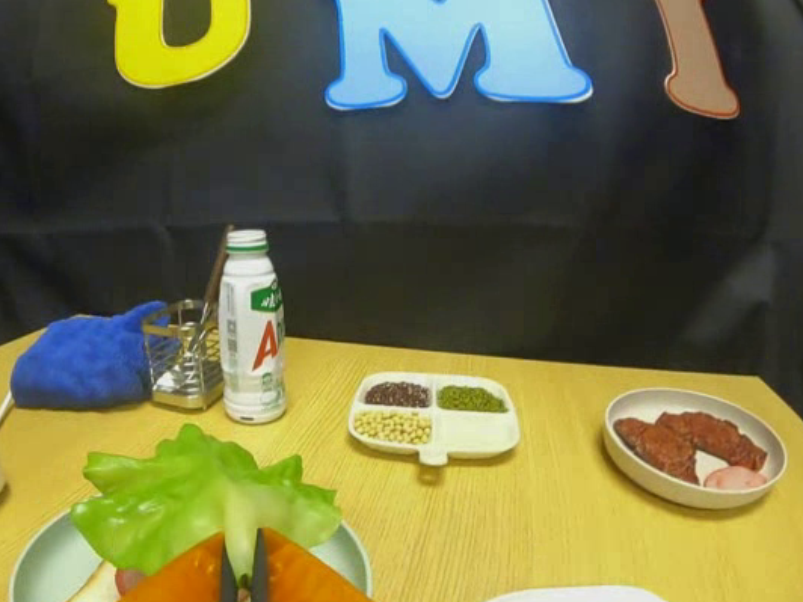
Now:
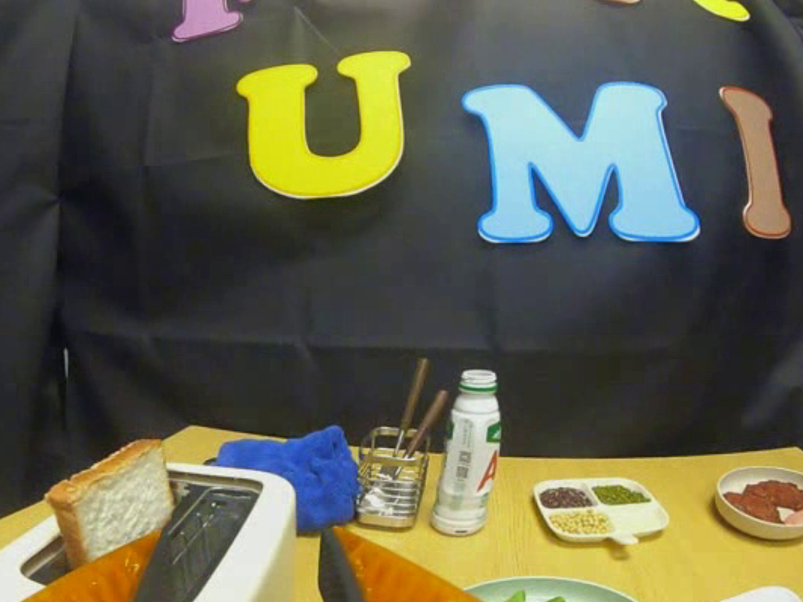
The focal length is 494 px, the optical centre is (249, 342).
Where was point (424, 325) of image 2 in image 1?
[274, 199]
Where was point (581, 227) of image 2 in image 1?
[440, 88]
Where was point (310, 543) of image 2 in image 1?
[92, 415]
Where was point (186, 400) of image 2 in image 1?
[77, 291]
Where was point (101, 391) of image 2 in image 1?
[11, 290]
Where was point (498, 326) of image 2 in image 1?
[349, 196]
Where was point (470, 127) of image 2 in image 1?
[322, 3]
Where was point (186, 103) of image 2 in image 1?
[68, 20]
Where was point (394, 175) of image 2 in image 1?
[242, 56]
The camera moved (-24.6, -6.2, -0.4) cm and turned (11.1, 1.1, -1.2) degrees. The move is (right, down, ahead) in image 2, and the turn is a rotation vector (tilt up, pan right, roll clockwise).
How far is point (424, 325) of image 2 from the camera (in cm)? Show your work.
Match in image 1: (274, 199)
Lens distortion: too large to triangulate
Estimated depth ≈ 73.0 cm
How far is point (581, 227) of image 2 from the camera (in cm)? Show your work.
Match in image 1: (440, 88)
Lens distortion: too large to triangulate
Estimated depth ≈ 58.6 cm
